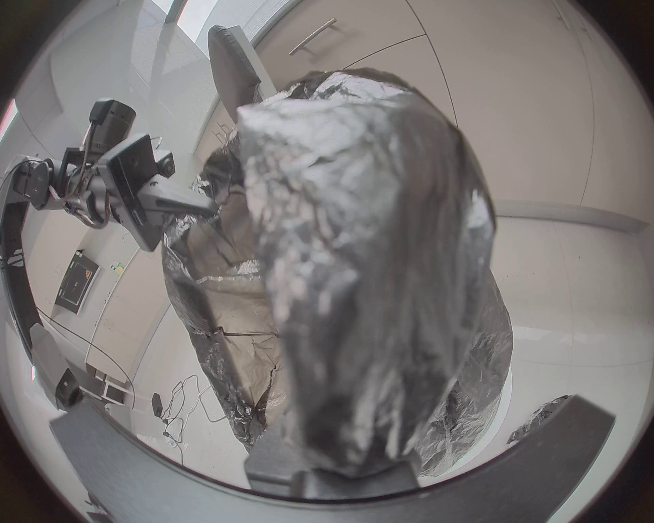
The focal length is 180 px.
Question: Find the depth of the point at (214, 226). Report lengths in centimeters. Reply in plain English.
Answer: From where the picture was taken, the point at (214, 226) is about 13.4 centimeters away.

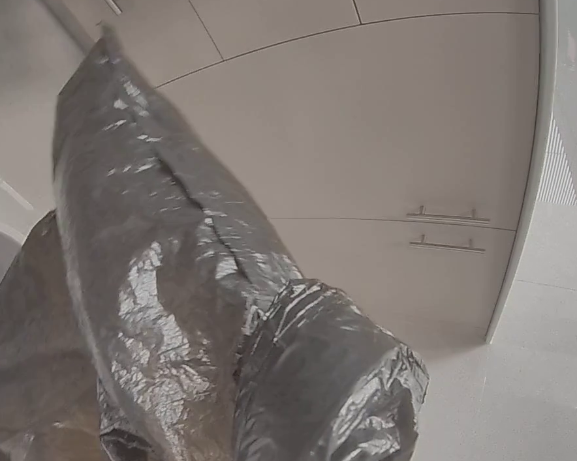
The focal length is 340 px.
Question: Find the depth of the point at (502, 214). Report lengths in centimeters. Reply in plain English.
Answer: From where the picture was taken, the point at (502, 214) is about 57.6 centimeters away.

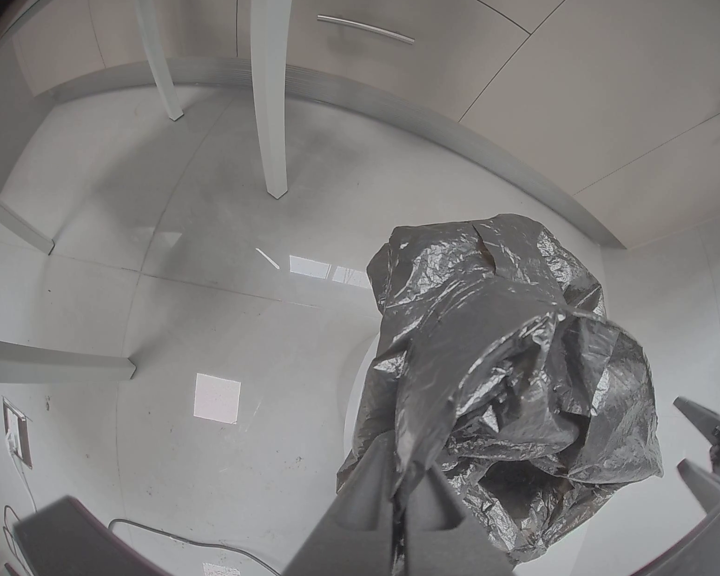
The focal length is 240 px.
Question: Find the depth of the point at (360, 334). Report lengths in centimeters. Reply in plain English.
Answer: From where the picture was taken, the point at (360, 334) is about 37.3 centimeters away.

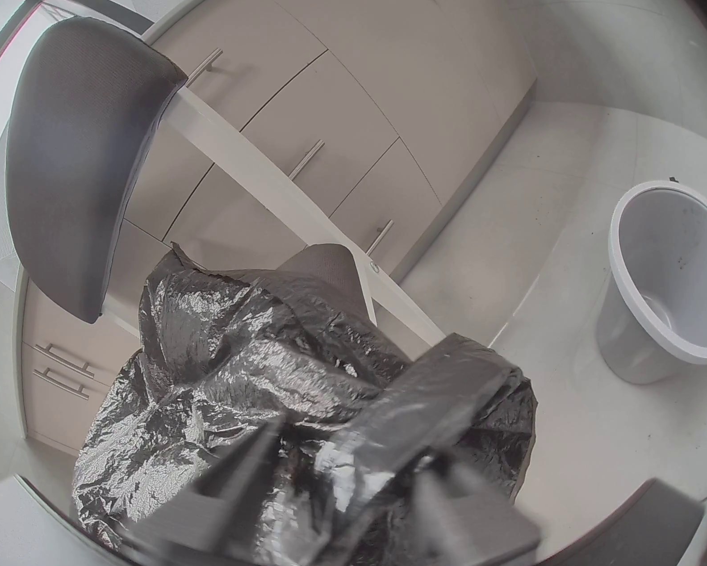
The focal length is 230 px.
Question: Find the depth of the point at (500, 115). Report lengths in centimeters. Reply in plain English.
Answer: From where the picture was taken, the point at (500, 115) is about 57.2 centimeters away.

